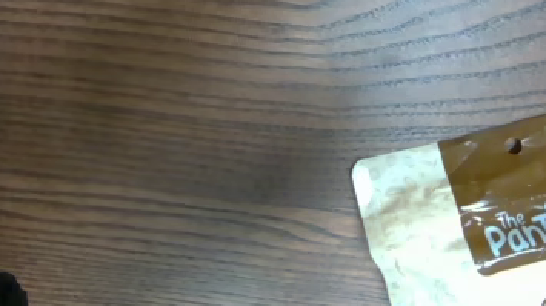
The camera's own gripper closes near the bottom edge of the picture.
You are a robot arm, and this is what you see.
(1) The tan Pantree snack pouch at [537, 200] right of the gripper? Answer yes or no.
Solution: yes
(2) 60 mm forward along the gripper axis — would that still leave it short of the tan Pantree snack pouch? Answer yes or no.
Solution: yes
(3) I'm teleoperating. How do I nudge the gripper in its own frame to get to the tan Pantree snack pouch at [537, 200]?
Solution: right: 127 mm, down: 71 mm and forward: 137 mm
